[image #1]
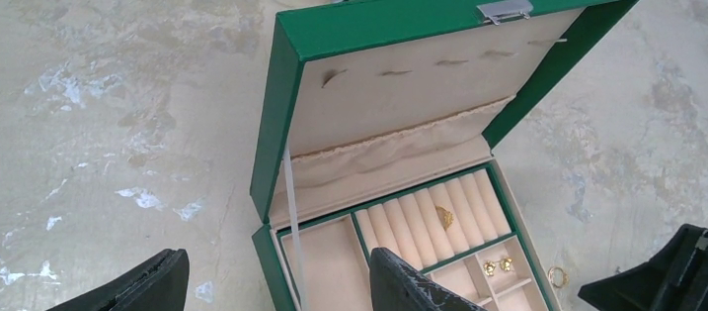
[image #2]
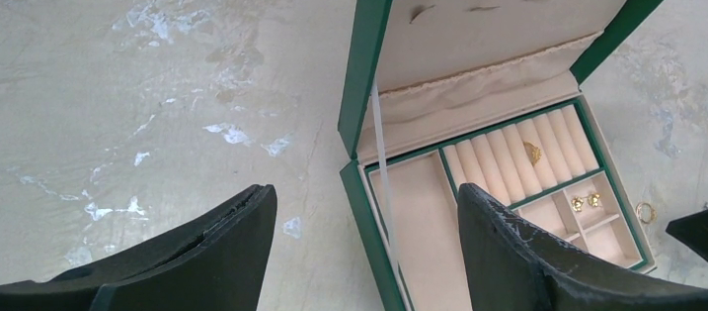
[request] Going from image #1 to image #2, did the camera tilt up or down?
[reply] down
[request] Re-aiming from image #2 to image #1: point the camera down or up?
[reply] up
